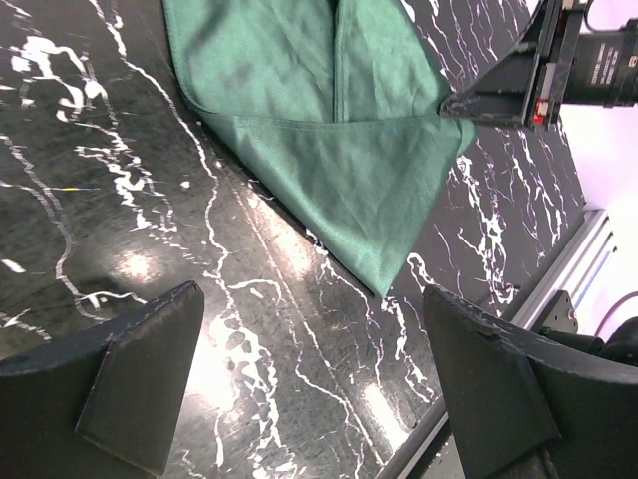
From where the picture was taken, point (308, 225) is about 0.302 m away.
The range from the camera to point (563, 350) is 0.087 m.
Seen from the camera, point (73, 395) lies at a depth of 0.068 m.
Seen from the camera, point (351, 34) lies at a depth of 0.336 m.
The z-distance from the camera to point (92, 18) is 0.226 m.
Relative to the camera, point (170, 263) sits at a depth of 0.245 m.
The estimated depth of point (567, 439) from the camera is 0.066 m.
